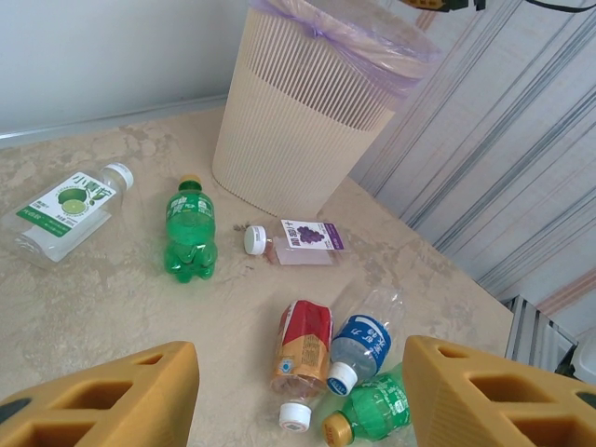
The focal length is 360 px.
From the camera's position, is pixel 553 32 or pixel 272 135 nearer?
pixel 272 135

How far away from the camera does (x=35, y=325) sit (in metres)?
0.346

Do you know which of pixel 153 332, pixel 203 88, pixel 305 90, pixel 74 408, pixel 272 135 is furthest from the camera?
pixel 203 88

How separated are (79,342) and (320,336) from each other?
24.4cm

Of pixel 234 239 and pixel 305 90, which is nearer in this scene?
pixel 305 90

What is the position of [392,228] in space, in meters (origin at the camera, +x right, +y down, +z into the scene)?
(0.192, 0.015, 0.712)

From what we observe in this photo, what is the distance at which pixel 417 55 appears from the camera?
400 millimetres

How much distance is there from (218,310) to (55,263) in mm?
187

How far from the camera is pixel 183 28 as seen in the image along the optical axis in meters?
0.678

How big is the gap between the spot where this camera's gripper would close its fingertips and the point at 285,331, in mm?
323

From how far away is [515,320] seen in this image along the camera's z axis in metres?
0.666

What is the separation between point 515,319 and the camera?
669mm

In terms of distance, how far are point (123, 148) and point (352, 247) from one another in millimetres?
402

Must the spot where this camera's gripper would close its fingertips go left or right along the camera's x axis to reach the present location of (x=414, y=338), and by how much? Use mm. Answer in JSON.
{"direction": "right", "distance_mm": 28}

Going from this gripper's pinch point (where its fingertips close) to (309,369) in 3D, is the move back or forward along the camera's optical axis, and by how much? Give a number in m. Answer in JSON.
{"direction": "forward", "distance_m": 0.277}

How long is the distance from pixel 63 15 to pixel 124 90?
170 mm

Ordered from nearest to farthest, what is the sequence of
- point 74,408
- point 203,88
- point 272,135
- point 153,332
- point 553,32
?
point 74,408 → point 153,332 → point 272,135 → point 553,32 → point 203,88

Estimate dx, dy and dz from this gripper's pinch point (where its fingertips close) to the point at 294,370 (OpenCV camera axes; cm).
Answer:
(0.0, 11.7, 27.5)

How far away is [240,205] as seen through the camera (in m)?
0.579

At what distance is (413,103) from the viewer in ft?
2.351

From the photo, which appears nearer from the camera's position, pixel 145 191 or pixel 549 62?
pixel 145 191

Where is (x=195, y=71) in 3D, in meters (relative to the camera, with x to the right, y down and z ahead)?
(-0.213, -0.321, 0.774)

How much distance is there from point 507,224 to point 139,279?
657 millimetres

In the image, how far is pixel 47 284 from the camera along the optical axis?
37.6 centimetres

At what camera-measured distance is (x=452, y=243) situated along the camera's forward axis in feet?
2.539

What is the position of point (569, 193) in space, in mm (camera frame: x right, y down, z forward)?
(477, -48, 622)

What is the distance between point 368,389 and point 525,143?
51.8 cm
